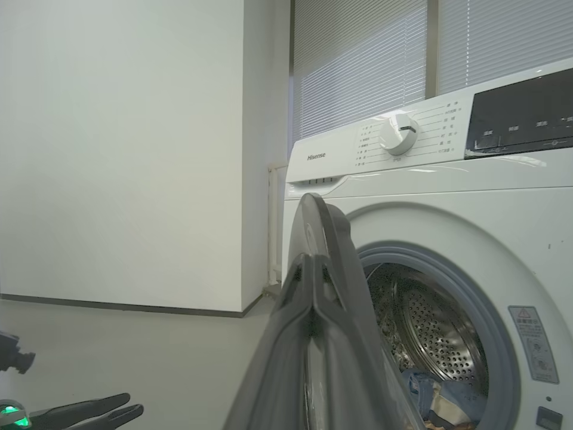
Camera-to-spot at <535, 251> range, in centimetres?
27.6
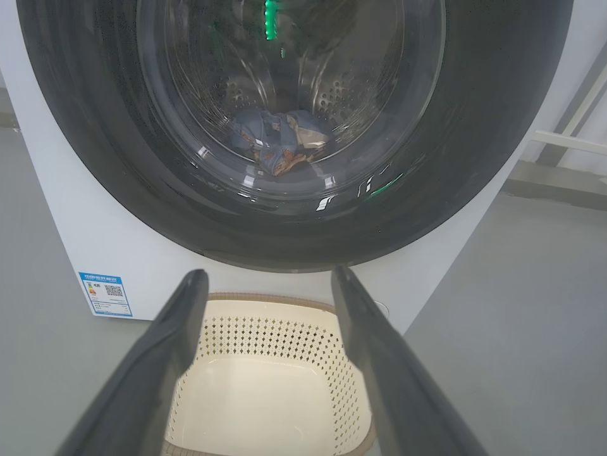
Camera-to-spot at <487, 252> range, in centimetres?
91.5
